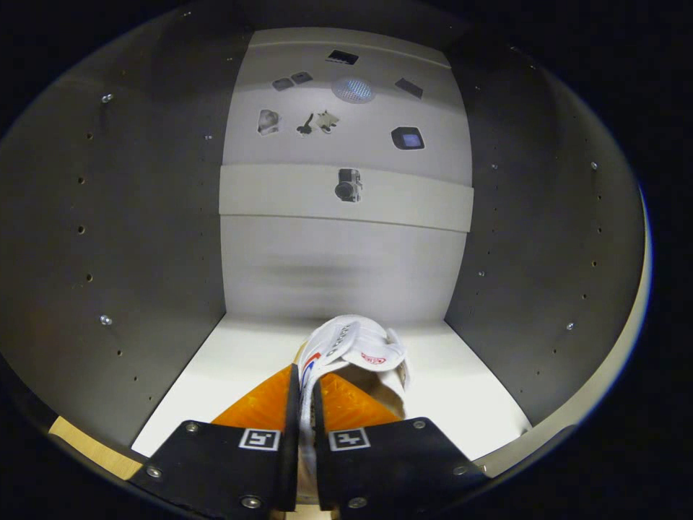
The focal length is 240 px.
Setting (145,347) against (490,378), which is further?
(490,378)

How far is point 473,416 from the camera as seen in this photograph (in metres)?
0.15

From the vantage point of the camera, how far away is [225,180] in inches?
10.17

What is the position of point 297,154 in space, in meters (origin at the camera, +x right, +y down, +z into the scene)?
(-0.056, -0.152, 0.265)

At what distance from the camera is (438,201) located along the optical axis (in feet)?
0.97

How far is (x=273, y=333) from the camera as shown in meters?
0.28

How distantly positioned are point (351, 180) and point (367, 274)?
0.14 m

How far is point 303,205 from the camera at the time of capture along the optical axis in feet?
0.92

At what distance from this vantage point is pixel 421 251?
0.31m

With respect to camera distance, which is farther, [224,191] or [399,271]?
[399,271]

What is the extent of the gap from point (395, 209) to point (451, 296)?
0.18m

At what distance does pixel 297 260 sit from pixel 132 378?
24.3cm

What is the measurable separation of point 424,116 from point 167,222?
351 mm

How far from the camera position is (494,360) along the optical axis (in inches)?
8.41

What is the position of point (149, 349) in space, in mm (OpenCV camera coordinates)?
(-153, 82, 126)

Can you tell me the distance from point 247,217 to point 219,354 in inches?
7.70

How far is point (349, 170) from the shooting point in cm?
27.6

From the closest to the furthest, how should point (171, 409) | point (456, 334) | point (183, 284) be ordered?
point (171, 409) < point (183, 284) < point (456, 334)

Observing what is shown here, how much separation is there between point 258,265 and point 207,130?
20.9 centimetres

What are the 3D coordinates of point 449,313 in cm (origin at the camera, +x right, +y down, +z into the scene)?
(16.5, 9.3, 34.0)

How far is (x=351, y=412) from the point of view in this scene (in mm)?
84

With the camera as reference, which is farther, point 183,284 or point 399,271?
point 399,271

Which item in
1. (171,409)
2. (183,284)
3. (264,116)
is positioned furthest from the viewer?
(264,116)
